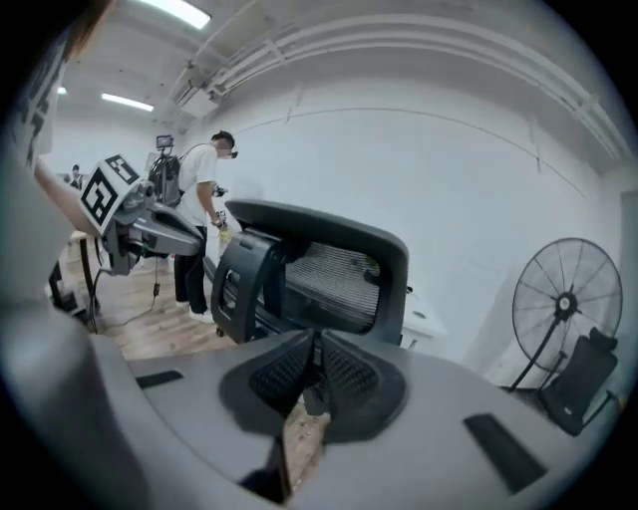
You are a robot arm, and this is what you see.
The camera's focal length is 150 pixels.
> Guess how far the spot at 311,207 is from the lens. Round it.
129 cm
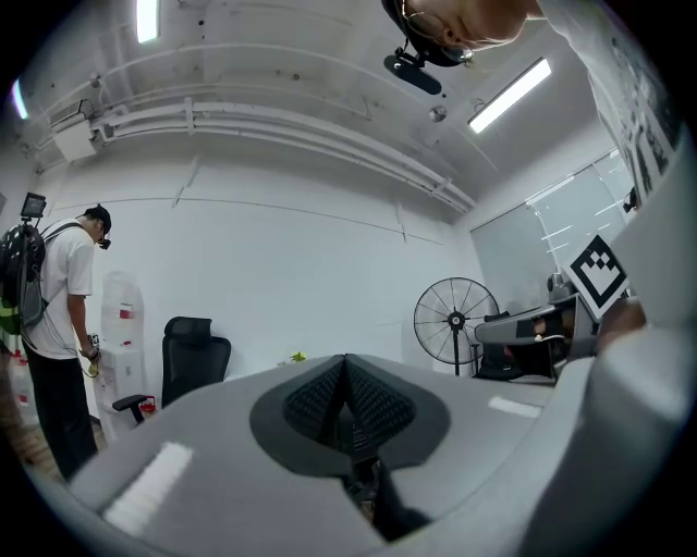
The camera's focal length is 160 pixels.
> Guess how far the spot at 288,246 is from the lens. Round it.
136 cm
